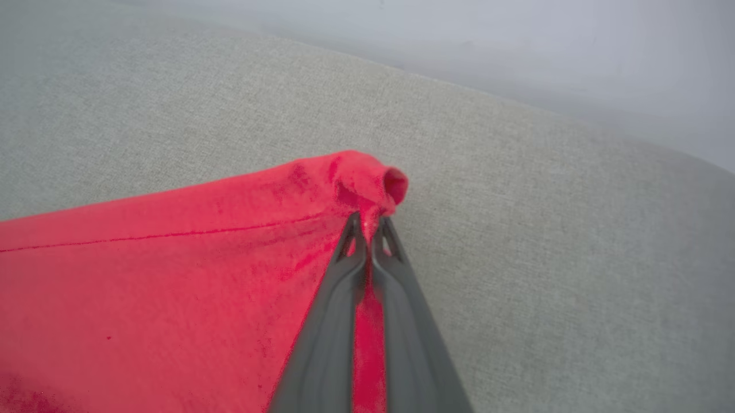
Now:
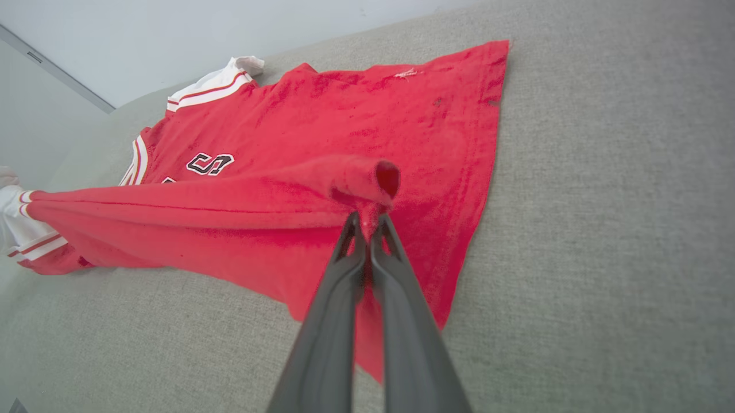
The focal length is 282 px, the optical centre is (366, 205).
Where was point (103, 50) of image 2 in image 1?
out of view
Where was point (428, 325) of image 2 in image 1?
on the gripper
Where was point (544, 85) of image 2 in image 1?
[576, 323]
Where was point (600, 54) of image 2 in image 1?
[630, 300]
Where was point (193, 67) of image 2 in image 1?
out of view
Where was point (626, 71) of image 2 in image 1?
[644, 335]
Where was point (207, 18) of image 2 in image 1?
out of view
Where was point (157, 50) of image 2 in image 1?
out of view
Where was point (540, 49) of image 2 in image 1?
[582, 263]
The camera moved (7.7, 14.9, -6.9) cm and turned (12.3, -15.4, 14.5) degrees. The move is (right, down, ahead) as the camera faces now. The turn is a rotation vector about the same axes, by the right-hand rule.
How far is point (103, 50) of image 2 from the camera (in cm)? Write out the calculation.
Match in image 1: out of view, so can't triangulate
Depth ≈ 69.4 cm
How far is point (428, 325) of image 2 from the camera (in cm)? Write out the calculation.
Match in image 1: it moves with the camera, so can't triangulate
Depth ≈ 6.0 cm
